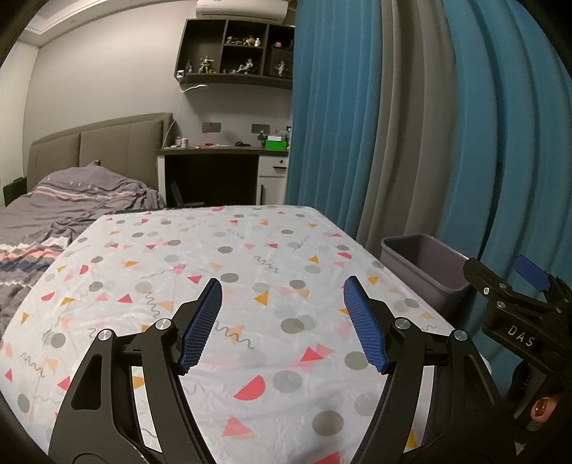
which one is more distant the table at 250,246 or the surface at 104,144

The surface at 104,144, by depth.

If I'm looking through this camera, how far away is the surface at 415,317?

I'd say 0.29 metres.

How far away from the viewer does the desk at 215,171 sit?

It's roughly 1.60 metres from the lens.

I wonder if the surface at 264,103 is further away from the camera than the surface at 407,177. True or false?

True.

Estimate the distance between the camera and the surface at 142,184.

About 1.40 metres.

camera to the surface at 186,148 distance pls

Depth: 1.37 metres.

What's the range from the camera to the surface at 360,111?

The depth is 0.68 metres.

